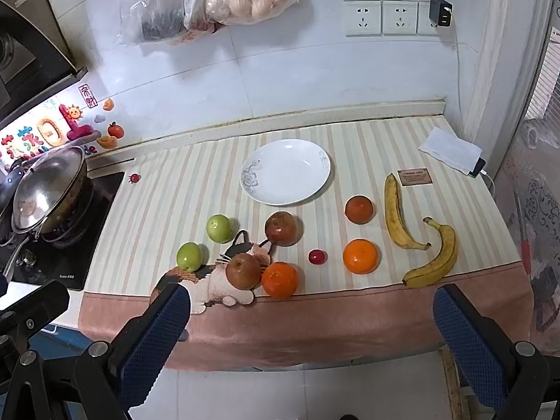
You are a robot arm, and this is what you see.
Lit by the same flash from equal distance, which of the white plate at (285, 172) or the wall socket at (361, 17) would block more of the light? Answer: the white plate
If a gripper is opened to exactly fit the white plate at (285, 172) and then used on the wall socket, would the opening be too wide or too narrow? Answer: too wide
